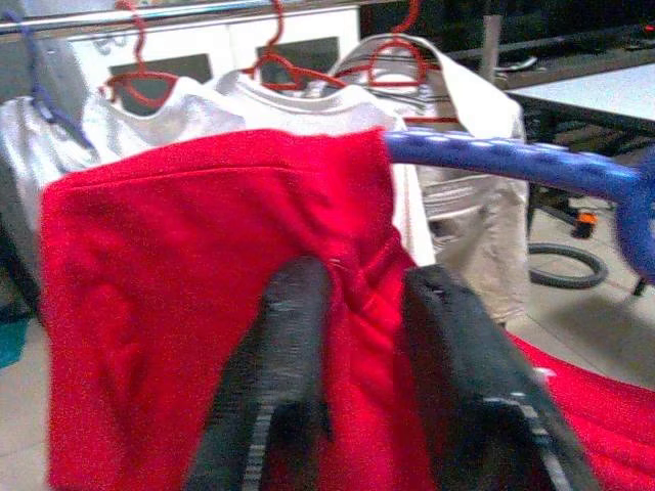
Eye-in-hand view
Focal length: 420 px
Q: Between the spot at column 499, row 331 and the spot at column 350, row 183, which is nearer the lens?
A: spot at column 499, row 331
Q: Less than 100 cm from the camera: is that where the spot at column 261, row 77 is? Answer yes or no.
A: Yes
Q: how far away is the spot at column 75, row 269 from the camera in this shot
Report lengths in centimeters. Round it.
A: 10
Q: Please report the distance between the lens and the spot at column 264, row 138. Report lengths in centimeters. Round it.
A: 10
Q: So is the spot at column 231, row 192 further from the camera than 14 cm, would you say? Answer yes or no.
A: No
Q: please estimate depth for the spot at column 160, row 211
Report lengths in centimeters. Round it.
A: 10
Q: how far is it the spot at column 264, row 138 to the spot at column 499, row 331
Report lengths in centimeters. Round it.
A: 7
